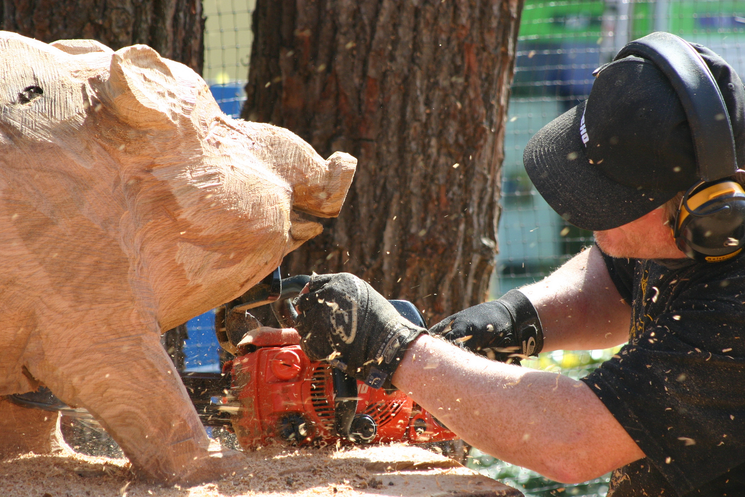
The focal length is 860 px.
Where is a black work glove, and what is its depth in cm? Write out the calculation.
Pixel: (353, 328)
Endpoints: (304, 293), (399, 362)
Span in pixels = sqrt((399 - 304)^2 + (362 - 293)^2) = 117 px
Physical span ≈ 15.7 cm
Depth = focal length * physical span / span in pixels = 860 * 15.7 / 117 = 115.4 cm
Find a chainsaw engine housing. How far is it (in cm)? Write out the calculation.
Pixel: (311, 405)
Endpoints: (232, 387), (456, 436)
Span in pixels = sqrt((456 - 232)^2 + (436 - 387)^2) = 229 px
Physical span ≈ 33.3 cm
Depth = focal length * physical span / span in pixels = 860 * 33.3 / 229 = 125.1 cm
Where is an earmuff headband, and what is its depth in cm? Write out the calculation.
Pixel: (694, 101)
Endpoints: (658, 32), (732, 174)
Span in pixels = sqrt((732 - 658)^2 + (174 - 32)^2) = 160 px
Physical span ≈ 19.1 cm
Depth = focal length * physical span / span in pixels = 860 * 19.1 / 160 = 102.7 cm
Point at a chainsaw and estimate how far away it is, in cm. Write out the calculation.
Pixel: (288, 384)
Endpoints: (12, 395), (455, 436)
Span in pixels = sqrt((455 - 12)^2 + (436 - 395)^2) = 445 px
Physical span ≈ 65.0 cm
Depth = focal length * physical span / span in pixels = 860 * 65.0 / 445 = 125.6 cm
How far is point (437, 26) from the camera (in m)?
1.687
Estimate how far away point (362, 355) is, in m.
1.149
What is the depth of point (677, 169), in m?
1.050
